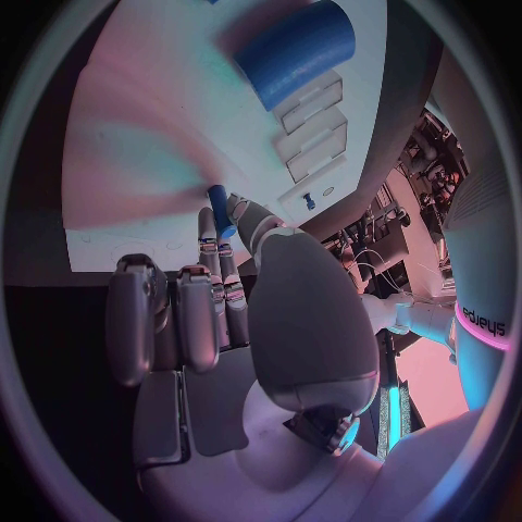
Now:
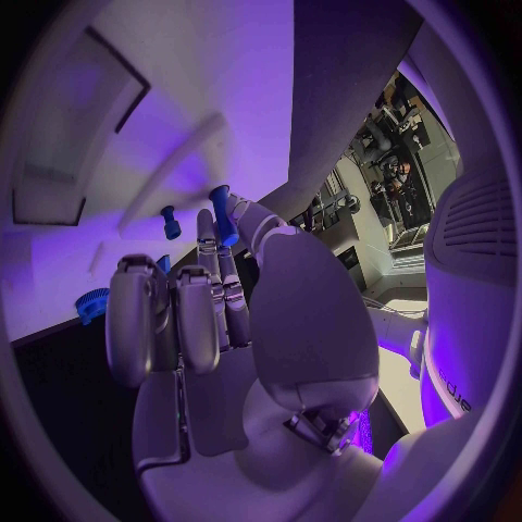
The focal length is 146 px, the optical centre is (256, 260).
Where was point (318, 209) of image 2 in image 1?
[368, 221]
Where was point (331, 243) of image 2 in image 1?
[381, 255]
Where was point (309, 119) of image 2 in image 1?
[372, 155]
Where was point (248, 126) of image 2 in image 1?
[349, 161]
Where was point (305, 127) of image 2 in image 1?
[370, 159]
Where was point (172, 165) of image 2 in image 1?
[321, 174]
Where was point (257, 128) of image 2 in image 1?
[351, 162]
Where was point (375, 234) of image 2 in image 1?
[426, 250]
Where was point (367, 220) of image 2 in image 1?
[417, 235]
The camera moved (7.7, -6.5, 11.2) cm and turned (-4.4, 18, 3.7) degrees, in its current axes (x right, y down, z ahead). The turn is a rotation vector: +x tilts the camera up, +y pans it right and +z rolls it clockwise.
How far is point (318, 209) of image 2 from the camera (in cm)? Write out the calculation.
Match in image 1: (368, 221)
Lens distortion: too large to triangulate
Depth by eye ≈ 130.5 cm
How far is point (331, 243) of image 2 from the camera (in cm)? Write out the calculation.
Match in image 1: (381, 255)
Lens distortion: too large to triangulate
Depth by eye ≈ 137.8 cm
